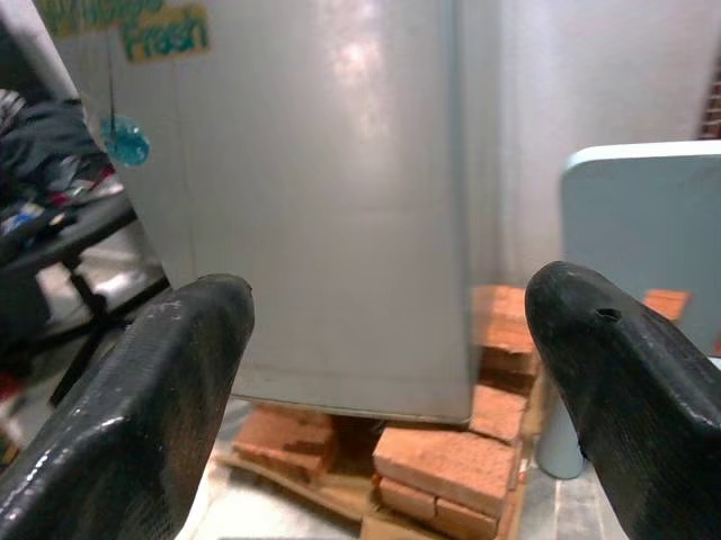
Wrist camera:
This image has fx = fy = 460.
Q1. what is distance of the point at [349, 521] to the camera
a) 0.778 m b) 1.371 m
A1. a

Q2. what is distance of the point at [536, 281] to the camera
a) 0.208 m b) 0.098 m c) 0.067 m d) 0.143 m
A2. b

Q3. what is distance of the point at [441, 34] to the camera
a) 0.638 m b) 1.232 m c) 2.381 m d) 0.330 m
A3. d

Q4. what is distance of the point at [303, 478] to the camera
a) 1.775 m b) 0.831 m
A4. b

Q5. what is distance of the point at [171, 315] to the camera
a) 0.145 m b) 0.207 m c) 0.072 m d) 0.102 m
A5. c

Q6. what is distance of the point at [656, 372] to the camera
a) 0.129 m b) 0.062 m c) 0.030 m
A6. b

